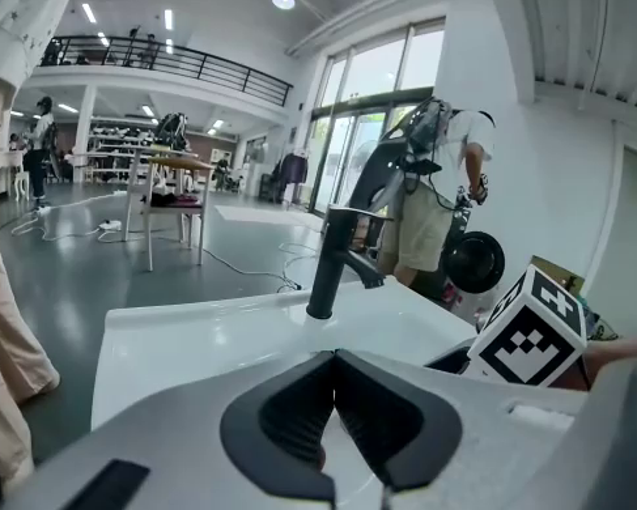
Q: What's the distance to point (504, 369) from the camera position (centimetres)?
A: 9.2 cm.
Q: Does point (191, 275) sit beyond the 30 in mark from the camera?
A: Yes.
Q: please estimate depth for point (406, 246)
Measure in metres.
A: Close to 0.976 m.
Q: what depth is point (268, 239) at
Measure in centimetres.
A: About 216.0 cm.
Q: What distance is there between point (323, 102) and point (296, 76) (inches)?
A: Just about 60.5 in.
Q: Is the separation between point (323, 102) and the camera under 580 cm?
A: Yes.
